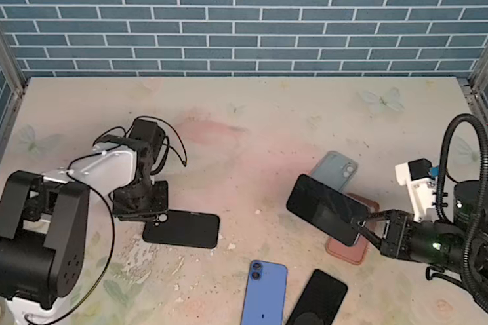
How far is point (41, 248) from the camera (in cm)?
52.7
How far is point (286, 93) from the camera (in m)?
1.227
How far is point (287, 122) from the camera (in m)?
1.163
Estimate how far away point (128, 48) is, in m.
1.188
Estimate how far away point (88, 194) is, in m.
0.555
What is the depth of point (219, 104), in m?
1.195
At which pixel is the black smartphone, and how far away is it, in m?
(318, 305), 0.868 m
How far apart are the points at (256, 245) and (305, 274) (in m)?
0.110
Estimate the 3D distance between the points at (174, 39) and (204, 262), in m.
0.535
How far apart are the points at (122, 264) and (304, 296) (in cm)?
34.8
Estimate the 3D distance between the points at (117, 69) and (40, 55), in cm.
19.2
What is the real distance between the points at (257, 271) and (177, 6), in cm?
60.1
